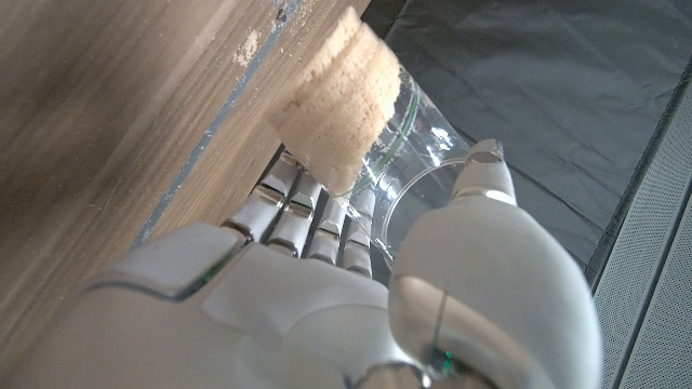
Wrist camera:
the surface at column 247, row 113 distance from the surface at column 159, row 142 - 0.130 m
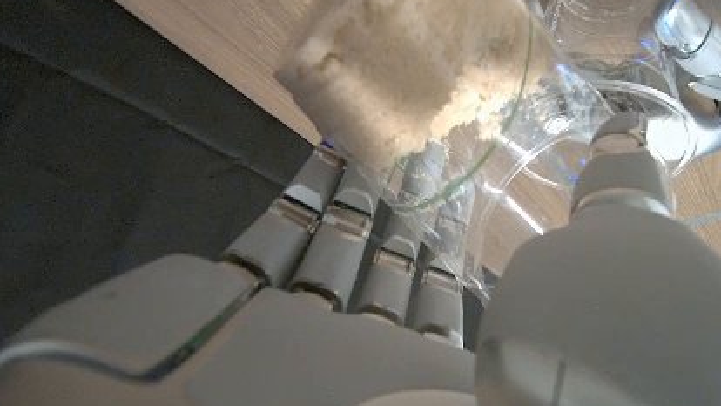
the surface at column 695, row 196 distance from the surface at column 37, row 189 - 0.761 m
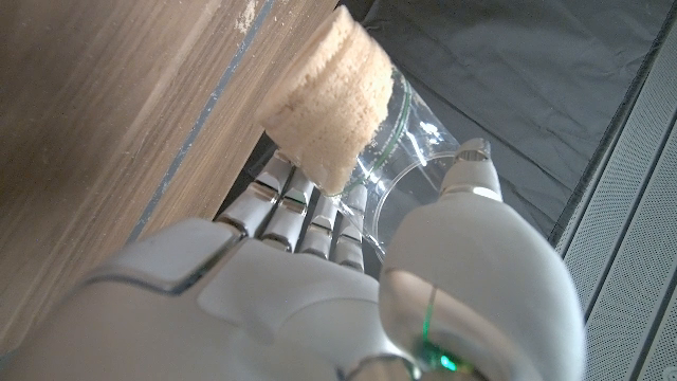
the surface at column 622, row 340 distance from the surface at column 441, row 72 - 1.390 m
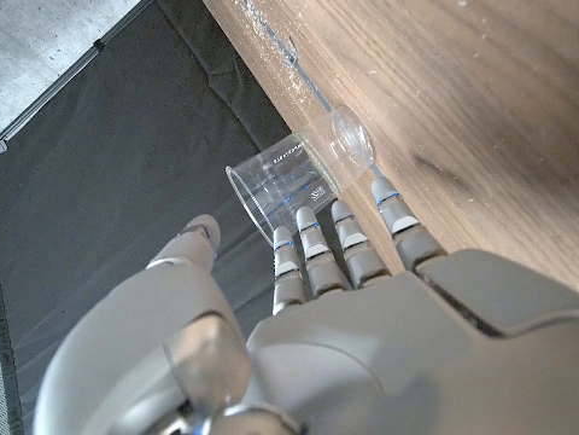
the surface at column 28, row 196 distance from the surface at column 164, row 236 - 0.507 m
